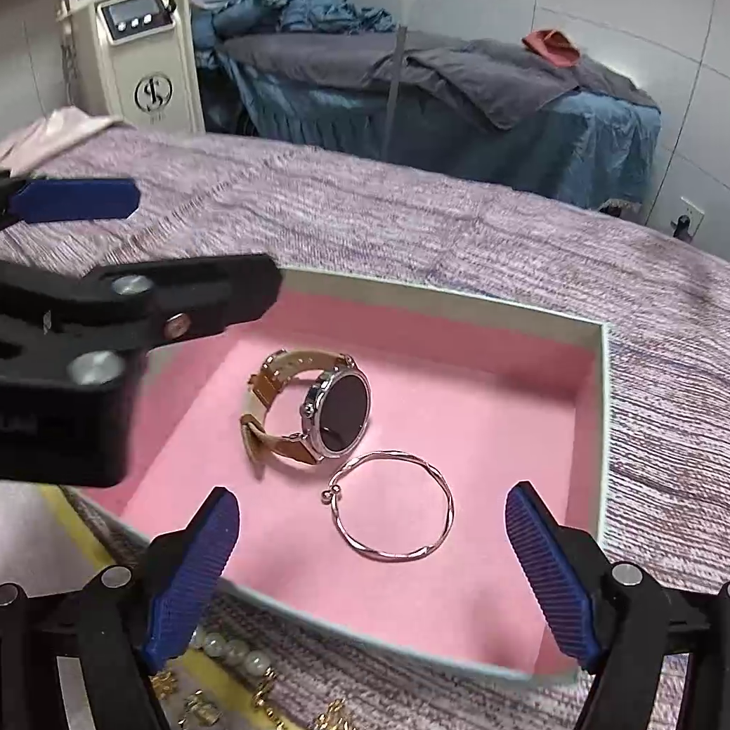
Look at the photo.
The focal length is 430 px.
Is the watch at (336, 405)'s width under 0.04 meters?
No
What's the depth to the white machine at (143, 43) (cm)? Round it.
I'd say 88 centimeters.
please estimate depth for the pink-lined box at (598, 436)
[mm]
The camera is 141 millimeters from the pink-lined box at (598, 436).
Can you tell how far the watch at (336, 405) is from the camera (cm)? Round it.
Roughly 18 centimeters.
